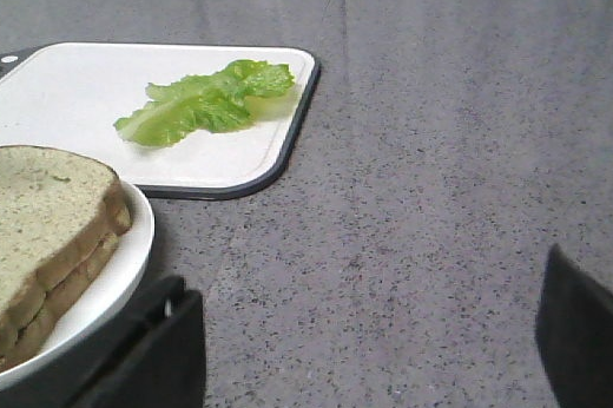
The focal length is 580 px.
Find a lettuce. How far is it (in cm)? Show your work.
Pixel: (208, 102)
Edges: (115, 129), (294, 80)
Apparent size = √((294 − 115)² + (129 − 80)²) = 186 px
Real size ≈ 15.0 cm
Depth = focal length × real size / apparent size = 580 × 15.0 / 186 = 46.8 cm
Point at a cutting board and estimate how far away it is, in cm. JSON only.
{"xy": [78, 97], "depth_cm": 53.9}
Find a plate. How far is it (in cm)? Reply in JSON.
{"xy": [113, 287], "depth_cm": 34.2}
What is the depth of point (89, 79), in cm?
56.6
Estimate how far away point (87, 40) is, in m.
0.656
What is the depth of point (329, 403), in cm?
28.8
